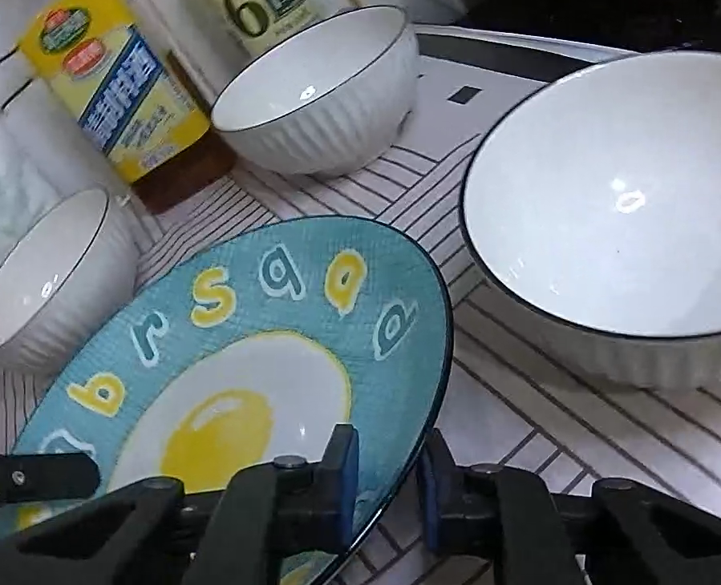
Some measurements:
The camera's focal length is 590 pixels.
What's farther from the viewpoint: the point at (170, 99) or the point at (569, 405)?
A) the point at (170, 99)
B) the point at (569, 405)
A) the point at (170, 99)

Is the distance from the camera to the point at (528, 384) smaller than the distance from the camera to the point at (692, 572)?
A) No
B) Yes
A) No

Let me check the distance from the point at (565, 136) to the point at (144, 252).
A) 48 centimetres
B) 29 centimetres
B) 29 centimetres

Can you see whether the point at (144, 252) or the point at (508, 144) is farther from the camera?
A) the point at (508, 144)
B) the point at (144, 252)
B) the point at (144, 252)

Estimate the true distance between the point at (508, 144) and the point at (569, 405).
A) 8 centimetres
B) 15 centimetres
A) 8 centimetres

Next, the distance between the point at (692, 572) and the point at (170, 99).
A) 72 centimetres
B) 137 centimetres
C) 261 centimetres
D) 38 centimetres
D) 38 centimetres

What's the depth of the point at (565, 136) in this frame?
A) 10 centimetres
B) 19 centimetres
B) 19 centimetres

